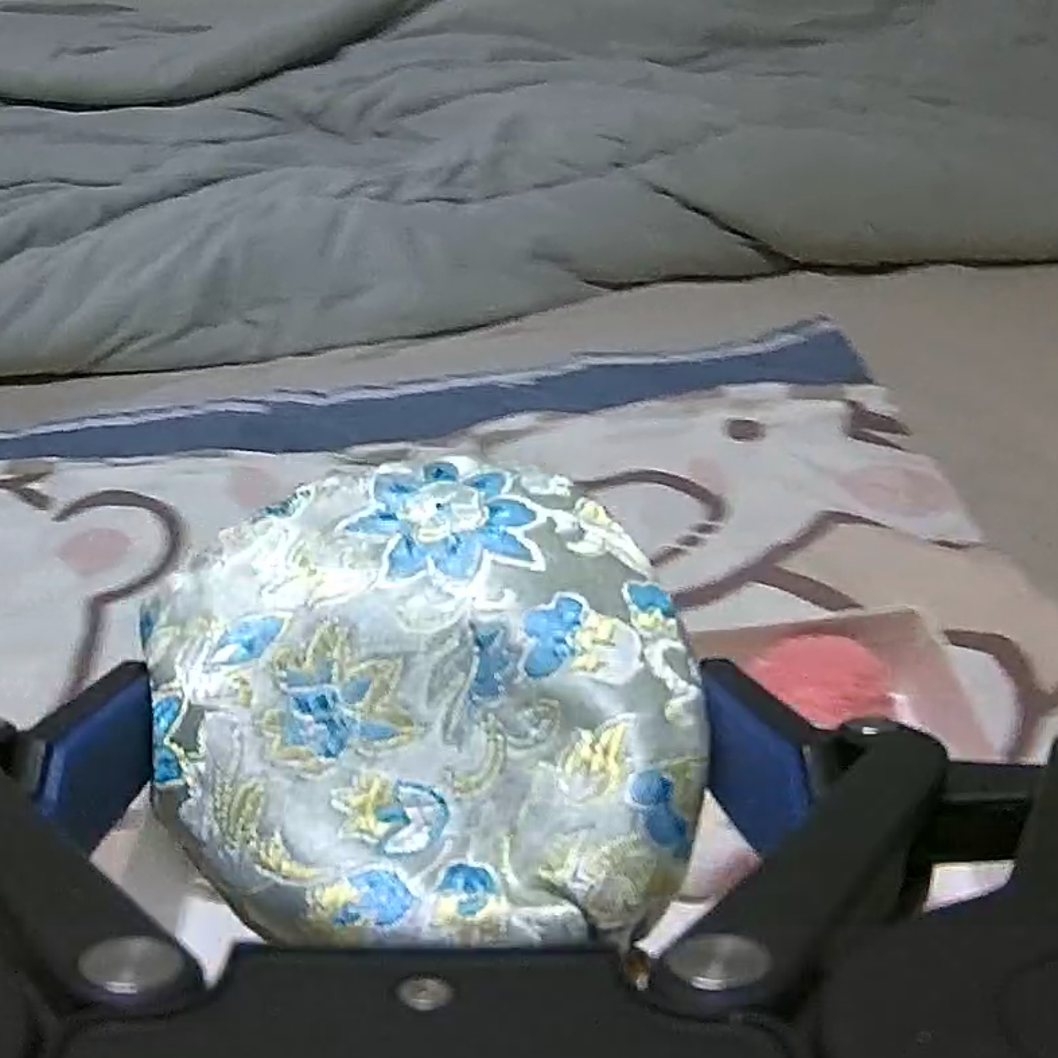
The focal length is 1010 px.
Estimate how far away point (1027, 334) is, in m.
0.673
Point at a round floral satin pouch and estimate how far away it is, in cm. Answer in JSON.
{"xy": [427, 707], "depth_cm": 11.3}
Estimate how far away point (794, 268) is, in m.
0.811
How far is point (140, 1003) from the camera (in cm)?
5.2
